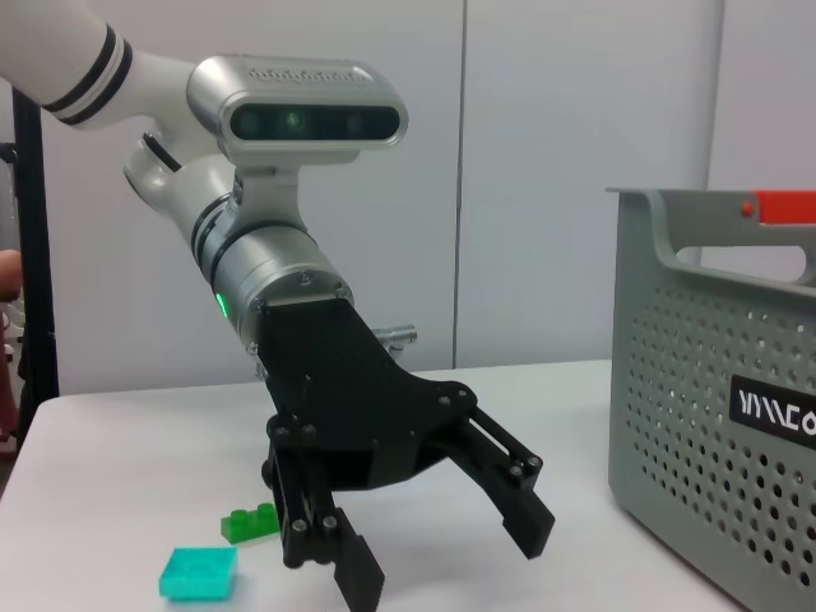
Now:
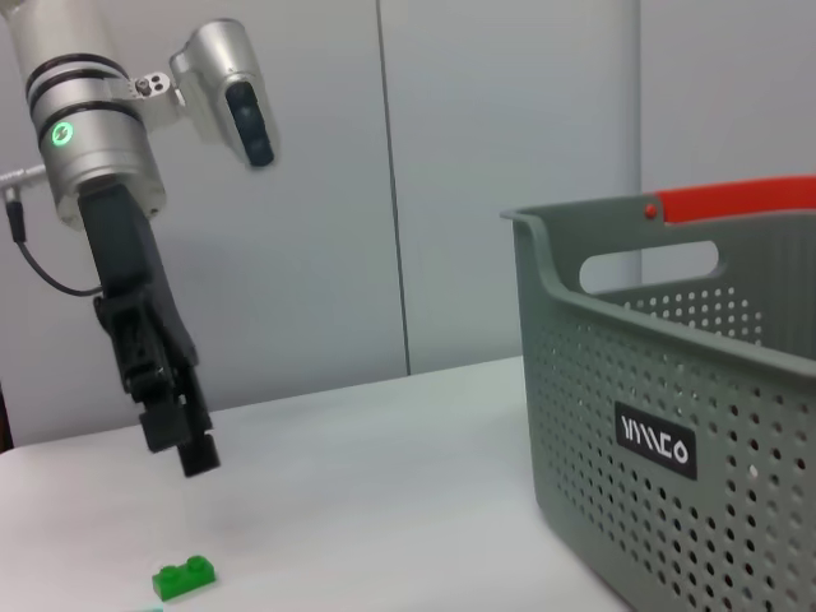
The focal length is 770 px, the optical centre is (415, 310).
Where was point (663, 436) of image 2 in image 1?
[790, 408]
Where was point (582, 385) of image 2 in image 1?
[689, 361]
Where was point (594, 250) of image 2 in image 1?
[693, 239]
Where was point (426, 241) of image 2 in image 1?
[486, 237]
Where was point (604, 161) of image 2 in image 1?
[671, 175]
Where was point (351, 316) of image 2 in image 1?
[403, 304]
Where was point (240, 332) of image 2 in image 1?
hidden
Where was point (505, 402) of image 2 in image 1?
[560, 400]
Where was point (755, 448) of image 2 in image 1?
out of view
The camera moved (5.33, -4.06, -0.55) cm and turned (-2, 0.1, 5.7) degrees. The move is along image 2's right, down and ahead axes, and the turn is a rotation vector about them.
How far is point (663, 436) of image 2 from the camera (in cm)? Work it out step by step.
Same point in image 1: (790, 408)
Lens distortion: small
Without the rotation = (790, 408) rotated by (2, -0.1, -5.7) degrees = (794, 343)
Disparity in x = 794 − 663 = 131 px
Pixels from centre = 794 − 415 = 379 px
Depth = (focal length × move right − pixels from centre × move ahead) / disparity = (770 × 5.33 − 379 × (-0.55)) / 131 = (4104.1 − (-208.45)) / 131 = 4312.55 / 131 = 32.9 cm
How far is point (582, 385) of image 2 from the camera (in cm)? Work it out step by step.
Same point in image 1: (689, 361)
Lens distortion: small
Without the rotation = (689, 361) rotated by (2, -0.1, -5.7) degrees = (690, 307)
Disparity in x = 690 − 582 = 108 px
Pixels from centre = 690 − 415 = 275 px
Depth = (focal length × move right − pixels from centre × move ahead) / disparity = (770 × 5.33 − 275 × (-0.55)) / 108 = (4104.1 − (-151.25)) / 108 = 4255.35 / 108 = 39.4 cm
